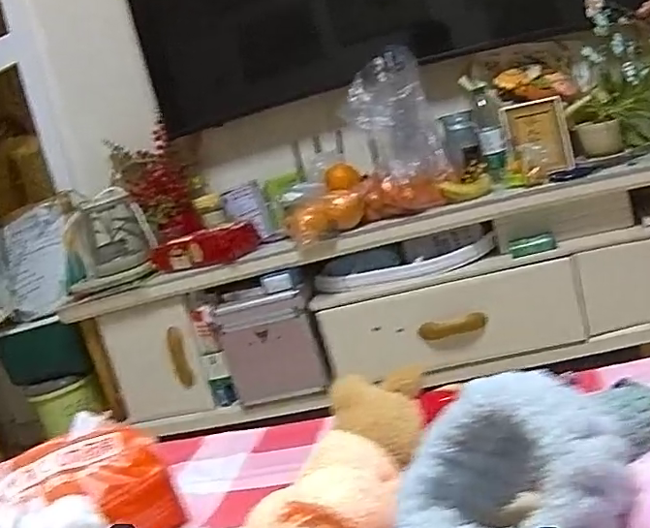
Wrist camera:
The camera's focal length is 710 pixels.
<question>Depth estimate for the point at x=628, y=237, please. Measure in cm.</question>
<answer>Roughly 129.3 centimetres.</answer>
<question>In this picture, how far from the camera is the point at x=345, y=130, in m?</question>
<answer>Depth: 1.661 metres.</answer>
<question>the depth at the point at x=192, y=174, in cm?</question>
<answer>It's roughly 175.6 centimetres from the lens.</answer>
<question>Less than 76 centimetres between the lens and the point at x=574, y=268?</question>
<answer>no</answer>
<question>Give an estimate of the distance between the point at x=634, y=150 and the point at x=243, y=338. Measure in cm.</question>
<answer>About 89.5 centimetres, straight-line.</answer>
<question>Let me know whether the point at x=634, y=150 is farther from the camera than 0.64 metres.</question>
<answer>yes</answer>
